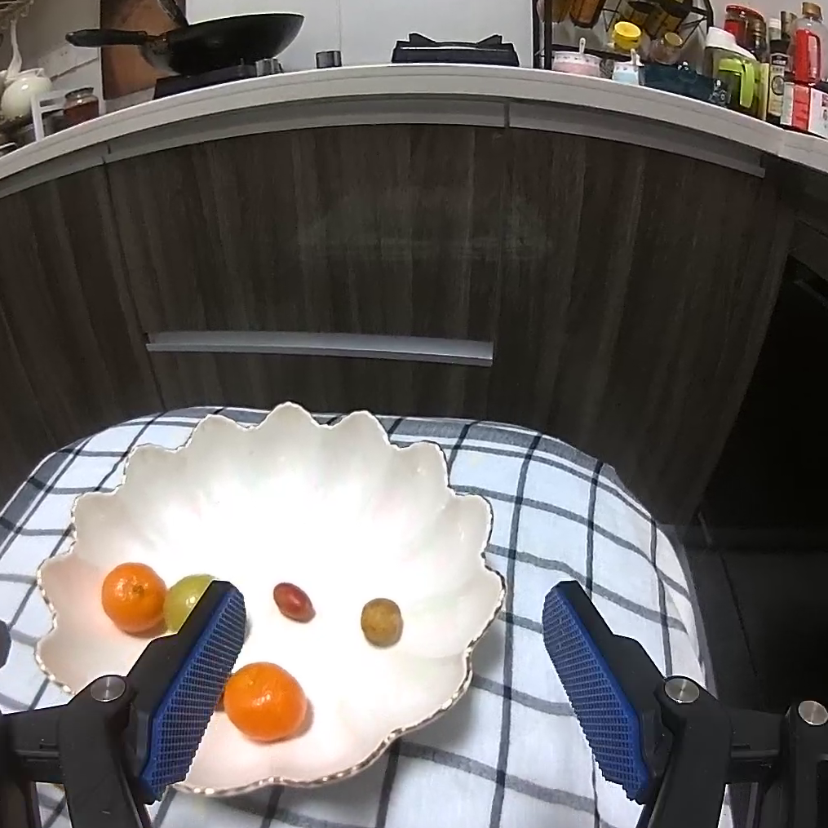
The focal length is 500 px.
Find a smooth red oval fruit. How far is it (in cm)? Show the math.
Location: (294, 603)
Opposite edges: (275, 585), (310, 620)
Size in the image = √((310 - 275)² + (620 - 585)²) = 49 px
Real size ≈ 3.1 cm
Distance from the camera = focal length · real size / size in the image = 500 · 3.1 / 49 = 31.6 cm
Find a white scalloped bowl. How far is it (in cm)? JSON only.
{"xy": [334, 511], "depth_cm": 37.2}
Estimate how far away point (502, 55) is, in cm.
58.9
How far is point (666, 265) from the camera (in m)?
0.57
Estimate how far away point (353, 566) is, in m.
0.34
